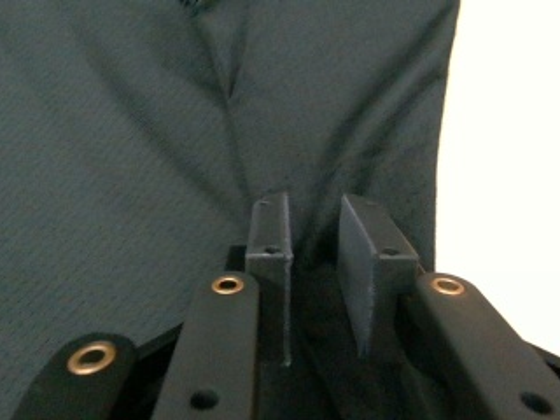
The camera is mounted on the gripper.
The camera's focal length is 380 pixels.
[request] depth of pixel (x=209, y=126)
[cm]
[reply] 14.8 cm
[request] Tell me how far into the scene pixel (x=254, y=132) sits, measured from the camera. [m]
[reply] 0.145 m
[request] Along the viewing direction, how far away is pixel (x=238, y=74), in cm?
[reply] 15.8 cm
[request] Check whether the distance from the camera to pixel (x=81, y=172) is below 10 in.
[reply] Yes
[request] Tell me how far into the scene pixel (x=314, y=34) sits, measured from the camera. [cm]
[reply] 16.2 cm
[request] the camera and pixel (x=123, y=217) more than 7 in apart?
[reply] No
